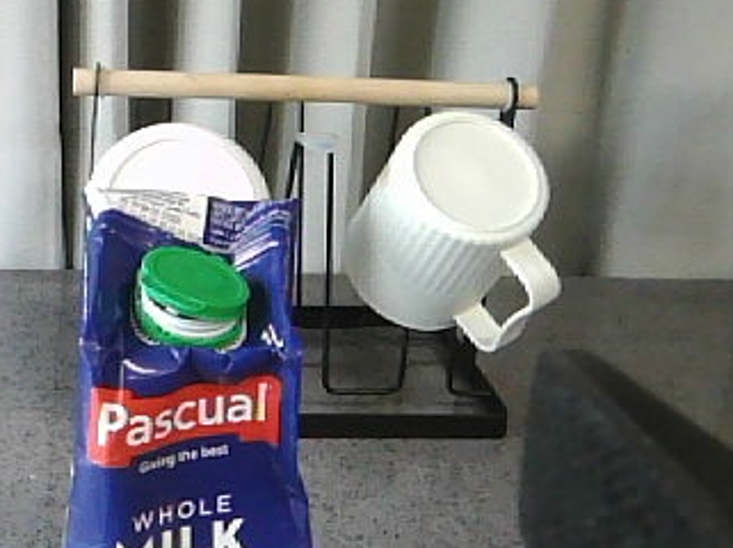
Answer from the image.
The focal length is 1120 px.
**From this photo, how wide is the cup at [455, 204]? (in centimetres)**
Approximately 9.9 cm.

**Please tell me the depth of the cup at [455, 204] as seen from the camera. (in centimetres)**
About 53.1 cm.

